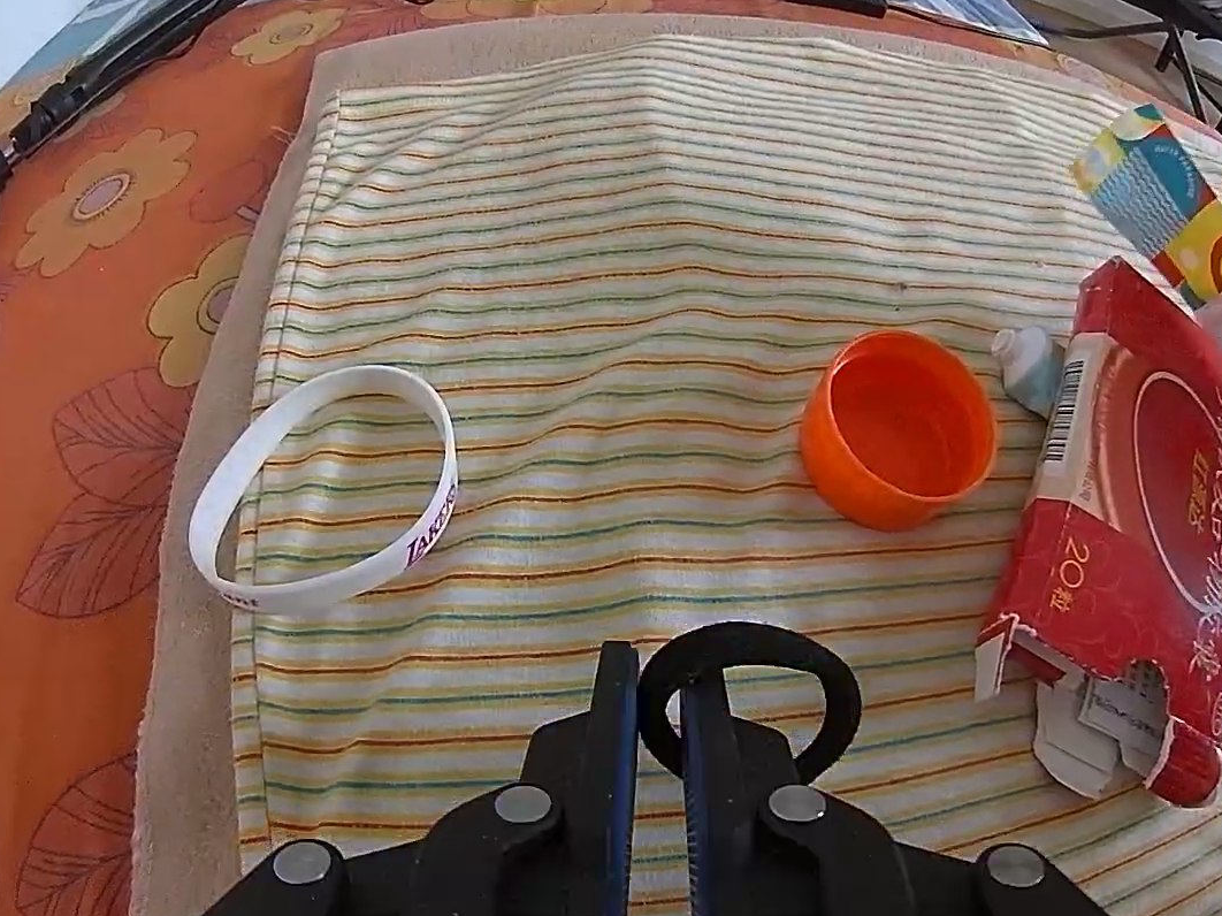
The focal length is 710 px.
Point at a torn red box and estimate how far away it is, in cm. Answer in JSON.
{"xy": [1139, 520], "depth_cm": 15.1}
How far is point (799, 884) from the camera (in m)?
0.07
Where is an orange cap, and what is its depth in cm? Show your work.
Position in the image: (895, 421)
Edges: (838, 354), (947, 503)
Size in pixels = √((947 − 838)² + (503 − 354)²) = 185 px
Real size ≈ 4.6 cm
Depth = focal length × real size ÷ size in pixels = 710 × 4.6 ÷ 185 = 17.7 cm
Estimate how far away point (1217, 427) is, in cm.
16.9
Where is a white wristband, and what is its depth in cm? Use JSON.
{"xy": [320, 593], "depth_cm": 14.4}
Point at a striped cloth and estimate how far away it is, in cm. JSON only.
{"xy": [627, 256], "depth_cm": 20.5}
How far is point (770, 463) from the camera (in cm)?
17.5
